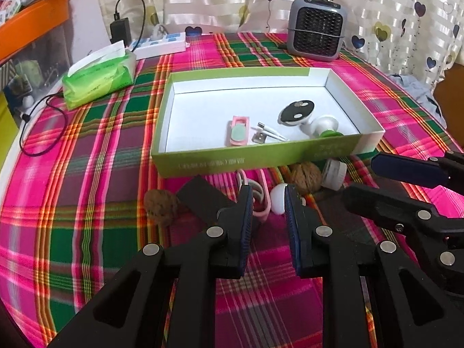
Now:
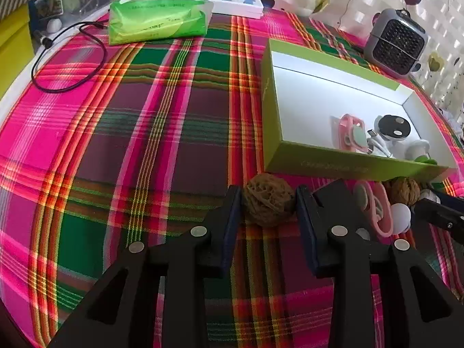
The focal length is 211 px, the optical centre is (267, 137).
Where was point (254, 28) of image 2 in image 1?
[176, 62]
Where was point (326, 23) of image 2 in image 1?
[255, 31]
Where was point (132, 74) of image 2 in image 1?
[84, 130]
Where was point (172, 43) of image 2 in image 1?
[111, 97]
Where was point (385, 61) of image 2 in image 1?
[308, 49]
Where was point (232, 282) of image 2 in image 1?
hidden
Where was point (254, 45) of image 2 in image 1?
hidden
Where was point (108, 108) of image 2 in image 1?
[71, 158]
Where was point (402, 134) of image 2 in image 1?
[301, 116]
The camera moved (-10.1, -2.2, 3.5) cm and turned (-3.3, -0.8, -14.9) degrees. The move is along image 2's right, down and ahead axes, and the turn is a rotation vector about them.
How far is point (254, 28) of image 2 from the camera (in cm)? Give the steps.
Match in image 1: (176, 62)
Lens distortion: too large to triangulate
Estimated depth ≈ 31.7 cm
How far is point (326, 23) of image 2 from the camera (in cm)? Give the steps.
Match in image 1: (255, 31)
Lens distortion: too large to triangulate
Estimated depth ≈ 48.6 cm
